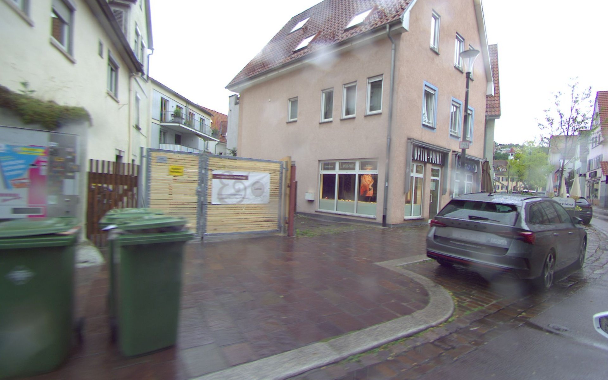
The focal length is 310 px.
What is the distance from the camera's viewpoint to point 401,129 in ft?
35.2

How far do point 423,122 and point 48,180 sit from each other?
36.7ft

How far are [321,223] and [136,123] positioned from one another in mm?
10171

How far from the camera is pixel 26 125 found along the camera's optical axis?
4.49 meters

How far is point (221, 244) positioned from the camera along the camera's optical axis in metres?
7.25

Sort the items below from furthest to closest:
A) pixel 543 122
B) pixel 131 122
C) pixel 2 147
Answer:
pixel 543 122 → pixel 131 122 → pixel 2 147

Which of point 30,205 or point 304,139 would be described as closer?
point 30,205

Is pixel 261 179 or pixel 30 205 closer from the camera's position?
pixel 30 205

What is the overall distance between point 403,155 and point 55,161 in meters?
9.45

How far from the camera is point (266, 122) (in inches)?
609

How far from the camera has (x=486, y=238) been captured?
15.8 ft

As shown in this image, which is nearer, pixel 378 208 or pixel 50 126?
pixel 50 126

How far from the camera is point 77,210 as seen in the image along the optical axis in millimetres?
5010

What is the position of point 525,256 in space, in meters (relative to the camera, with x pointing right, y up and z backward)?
(3.20, -0.89, -4.54)

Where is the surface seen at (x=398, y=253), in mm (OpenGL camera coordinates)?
(3227, -2063, -10937)

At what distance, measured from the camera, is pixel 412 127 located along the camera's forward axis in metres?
11.2

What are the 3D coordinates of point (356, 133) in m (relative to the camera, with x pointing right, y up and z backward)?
(1.85, 2.07, -11.42)

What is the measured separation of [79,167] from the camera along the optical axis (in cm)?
498

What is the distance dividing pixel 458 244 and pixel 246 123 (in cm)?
1378

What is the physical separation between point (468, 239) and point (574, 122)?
13251mm

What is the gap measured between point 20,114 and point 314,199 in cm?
975

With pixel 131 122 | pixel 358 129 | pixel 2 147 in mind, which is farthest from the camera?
pixel 131 122

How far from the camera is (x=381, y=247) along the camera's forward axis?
10.5m
